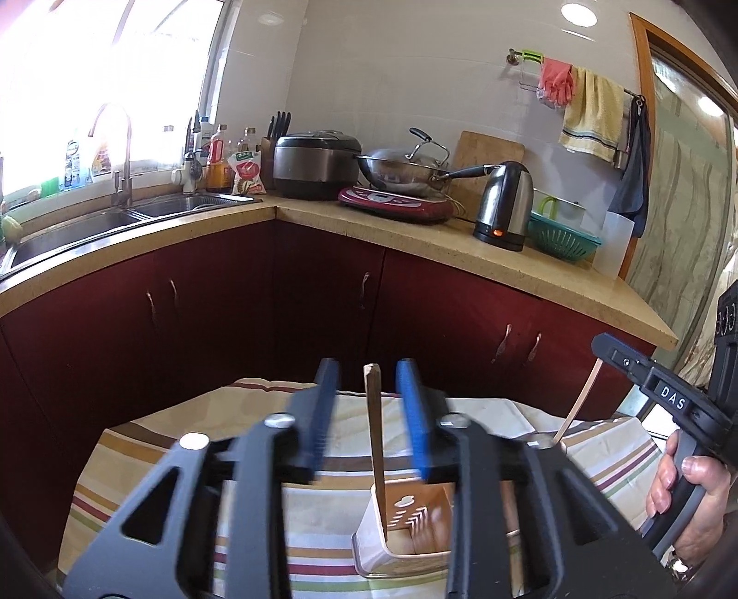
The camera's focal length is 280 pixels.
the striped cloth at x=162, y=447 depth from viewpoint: 26.1 cm
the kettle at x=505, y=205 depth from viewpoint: 62.4 cm
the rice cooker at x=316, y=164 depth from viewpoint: 82.8 cm
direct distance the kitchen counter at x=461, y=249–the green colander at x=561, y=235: 38.7 cm
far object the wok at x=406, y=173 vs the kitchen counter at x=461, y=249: the wok
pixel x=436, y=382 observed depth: 70.8 cm
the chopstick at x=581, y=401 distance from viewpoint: 19.1 cm
